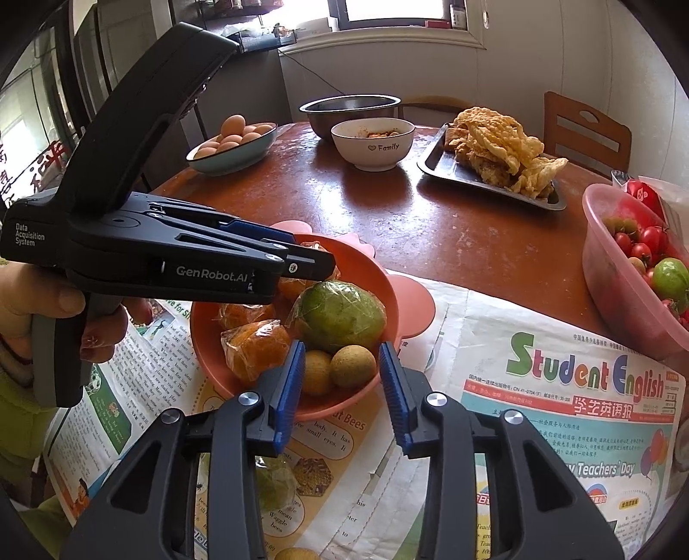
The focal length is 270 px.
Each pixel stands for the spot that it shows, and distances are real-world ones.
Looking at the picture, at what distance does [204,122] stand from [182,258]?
0.931m

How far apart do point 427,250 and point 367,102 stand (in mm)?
425

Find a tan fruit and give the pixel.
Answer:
(297, 553)

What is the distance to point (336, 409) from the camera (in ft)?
0.391

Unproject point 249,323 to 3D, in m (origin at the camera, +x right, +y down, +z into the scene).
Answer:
(-0.058, 0.025, 0.158)

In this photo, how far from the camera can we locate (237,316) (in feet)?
0.519

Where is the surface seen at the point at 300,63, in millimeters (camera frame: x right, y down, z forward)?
(-188, -1015, 895)

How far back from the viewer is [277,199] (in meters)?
0.318

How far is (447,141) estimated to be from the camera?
36.9 centimetres

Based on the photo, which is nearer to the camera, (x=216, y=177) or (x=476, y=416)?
(x=476, y=416)

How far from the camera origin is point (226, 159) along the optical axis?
0.373 m

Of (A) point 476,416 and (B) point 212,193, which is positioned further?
(B) point 212,193

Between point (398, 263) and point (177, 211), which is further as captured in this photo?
point (398, 263)

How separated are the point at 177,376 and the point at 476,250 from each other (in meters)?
0.274

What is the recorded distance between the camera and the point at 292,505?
106 millimetres

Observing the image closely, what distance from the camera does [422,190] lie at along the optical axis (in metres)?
0.295

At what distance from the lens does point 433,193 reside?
28.9 cm

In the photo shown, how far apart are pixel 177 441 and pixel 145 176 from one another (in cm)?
131.8
